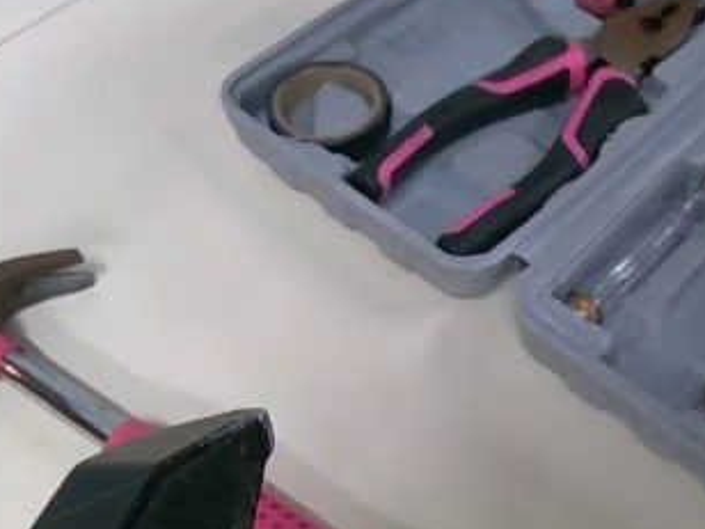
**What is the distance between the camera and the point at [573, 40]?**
33.8 centimeters or so.

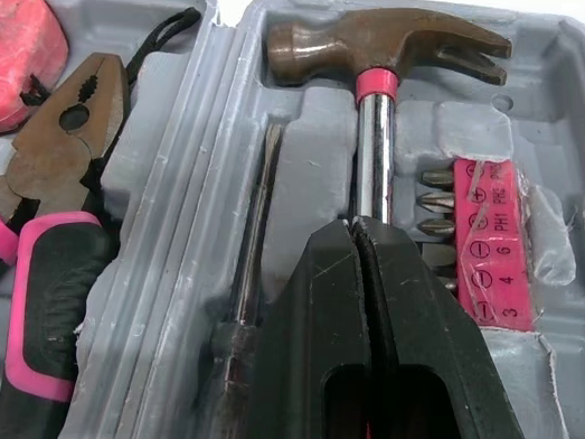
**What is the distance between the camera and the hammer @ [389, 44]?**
13.1 centimeters or so.

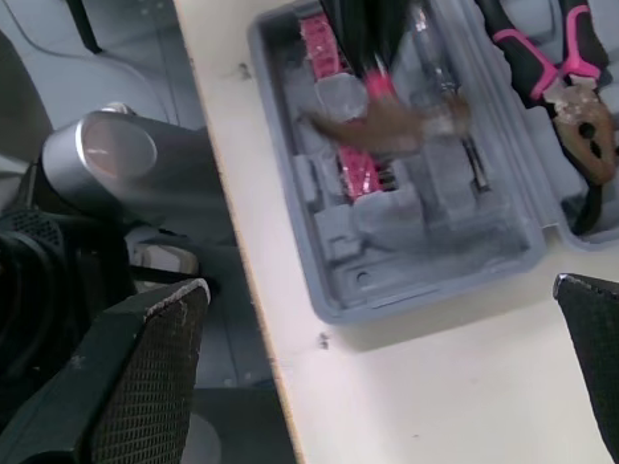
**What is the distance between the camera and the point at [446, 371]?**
25.6 centimeters or so.

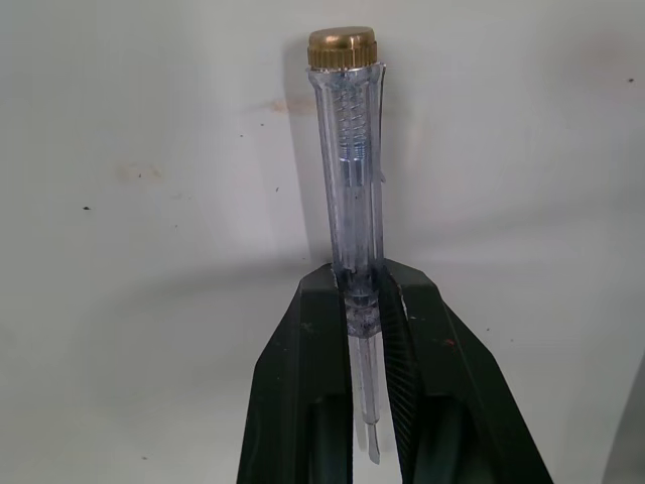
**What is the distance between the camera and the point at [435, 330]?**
6.9 centimeters or so.

